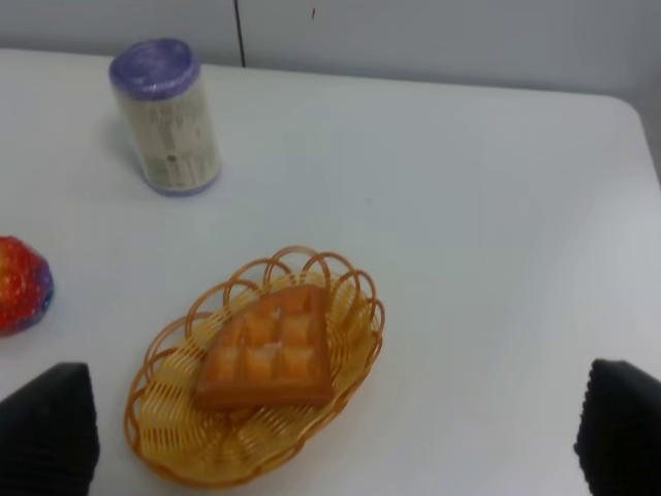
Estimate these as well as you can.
you're the gripper. is the basket at column 356, row 286 less than 50 cm from your fingertips?
yes
How far forward, along the gripper's axis, is the waffle at column 271, row 351 from the tips of the jaws (centimetres)? Just the number.
22.9
How far to the left or right of where the gripper is pointing is the waffle at column 271, row 351 (centimetres)?
3.3 left
